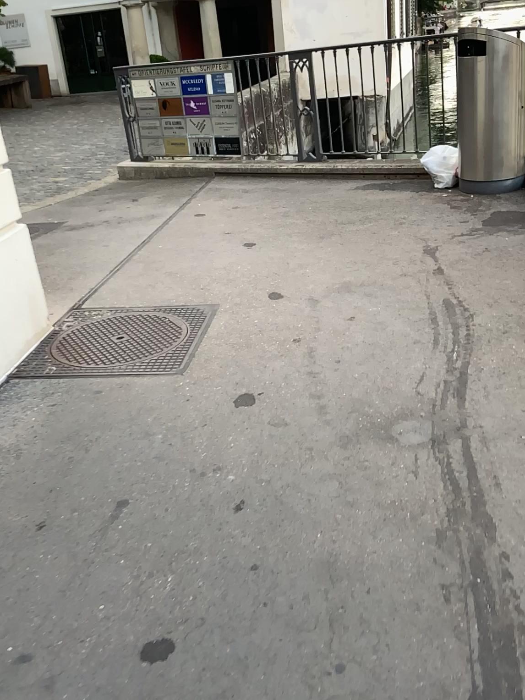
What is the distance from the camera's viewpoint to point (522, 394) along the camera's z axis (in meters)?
2.69

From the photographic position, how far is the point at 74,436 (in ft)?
9.09

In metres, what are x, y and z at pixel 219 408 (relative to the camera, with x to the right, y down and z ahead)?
(-0.17, 0.23, 2.86)

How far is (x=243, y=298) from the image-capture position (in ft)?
12.9

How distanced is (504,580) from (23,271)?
259 centimetres

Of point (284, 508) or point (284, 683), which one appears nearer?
point (284, 683)

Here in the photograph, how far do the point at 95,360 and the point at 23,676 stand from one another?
70.7 inches

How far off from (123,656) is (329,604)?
0.52 meters

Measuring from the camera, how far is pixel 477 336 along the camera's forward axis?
3170mm

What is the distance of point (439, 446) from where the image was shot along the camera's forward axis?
96.4 inches

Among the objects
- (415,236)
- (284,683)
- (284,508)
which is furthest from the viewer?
(415,236)

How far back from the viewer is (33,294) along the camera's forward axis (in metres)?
3.60

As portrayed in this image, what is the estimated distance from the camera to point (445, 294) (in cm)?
366

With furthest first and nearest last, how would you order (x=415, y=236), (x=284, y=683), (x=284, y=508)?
(x=415, y=236), (x=284, y=508), (x=284, y=683)

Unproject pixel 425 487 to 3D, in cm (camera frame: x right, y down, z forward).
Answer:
(50, 42, 226)

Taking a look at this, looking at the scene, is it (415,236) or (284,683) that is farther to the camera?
(415,236)

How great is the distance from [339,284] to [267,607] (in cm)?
236

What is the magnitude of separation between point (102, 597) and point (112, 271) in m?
2.90

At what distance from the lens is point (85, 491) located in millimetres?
2431

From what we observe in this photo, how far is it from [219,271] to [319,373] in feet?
5.16

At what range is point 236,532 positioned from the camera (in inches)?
85.4

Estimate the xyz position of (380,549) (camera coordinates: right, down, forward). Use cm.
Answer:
(33, 55, 204)
